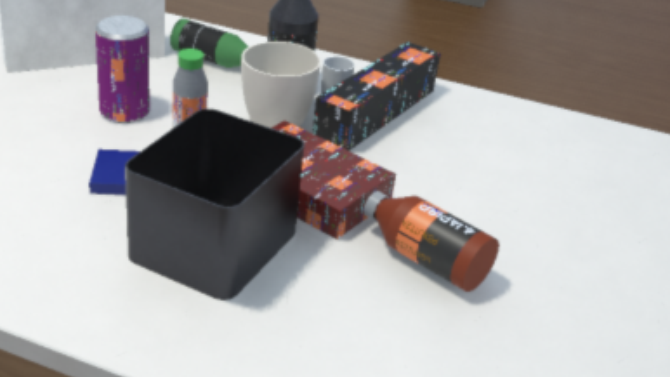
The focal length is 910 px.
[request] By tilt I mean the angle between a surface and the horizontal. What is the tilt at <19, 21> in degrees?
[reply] Approx. 90°.
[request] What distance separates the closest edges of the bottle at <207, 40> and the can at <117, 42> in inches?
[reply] Approx. 5.6 inches.
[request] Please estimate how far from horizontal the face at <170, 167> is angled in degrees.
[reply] Approx. 90°.
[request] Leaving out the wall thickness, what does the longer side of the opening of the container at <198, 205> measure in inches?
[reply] Approx. 5.9 inches.
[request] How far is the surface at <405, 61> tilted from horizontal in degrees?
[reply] Approx. 1°.
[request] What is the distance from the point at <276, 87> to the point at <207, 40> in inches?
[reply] Approx. 8.4 inches.
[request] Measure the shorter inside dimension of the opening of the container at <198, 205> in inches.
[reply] Approx. 5.0 inches.
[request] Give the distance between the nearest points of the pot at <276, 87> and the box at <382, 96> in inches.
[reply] Approx. 0.6 inches.
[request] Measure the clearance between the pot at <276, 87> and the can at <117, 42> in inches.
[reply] Approx. 4.6 inches.
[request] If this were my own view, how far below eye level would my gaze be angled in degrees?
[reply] Approx. 33°.
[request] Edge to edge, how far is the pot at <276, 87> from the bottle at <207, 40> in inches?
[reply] Approx. 2.7 inches.
